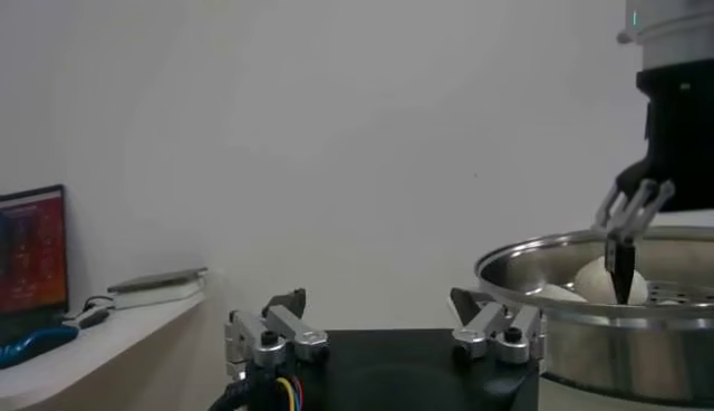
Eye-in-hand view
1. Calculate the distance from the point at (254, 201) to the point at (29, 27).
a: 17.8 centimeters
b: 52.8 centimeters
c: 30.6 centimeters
b
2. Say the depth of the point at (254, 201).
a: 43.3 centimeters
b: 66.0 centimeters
b
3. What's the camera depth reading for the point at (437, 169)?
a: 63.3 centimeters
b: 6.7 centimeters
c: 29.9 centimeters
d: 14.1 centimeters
a
